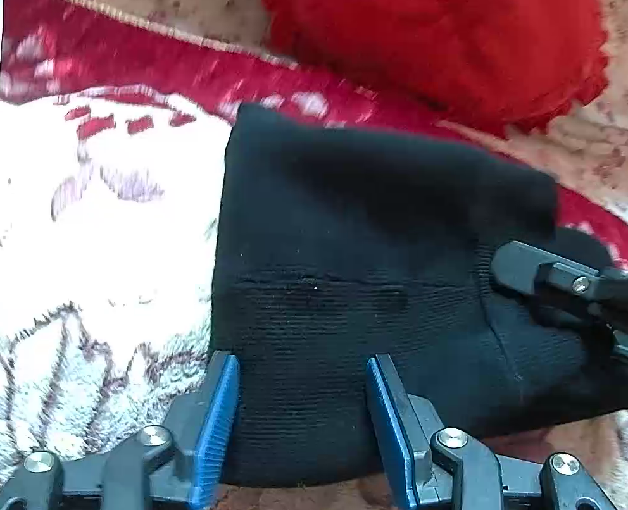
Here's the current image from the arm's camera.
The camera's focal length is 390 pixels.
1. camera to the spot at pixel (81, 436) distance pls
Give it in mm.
127 mm
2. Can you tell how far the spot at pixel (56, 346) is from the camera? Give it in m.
0.142 m
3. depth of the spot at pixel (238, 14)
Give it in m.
0.391 m
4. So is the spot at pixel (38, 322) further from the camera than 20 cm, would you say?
no
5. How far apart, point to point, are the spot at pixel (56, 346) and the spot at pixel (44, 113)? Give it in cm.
19.1 cm
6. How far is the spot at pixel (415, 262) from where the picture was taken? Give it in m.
0.154 m
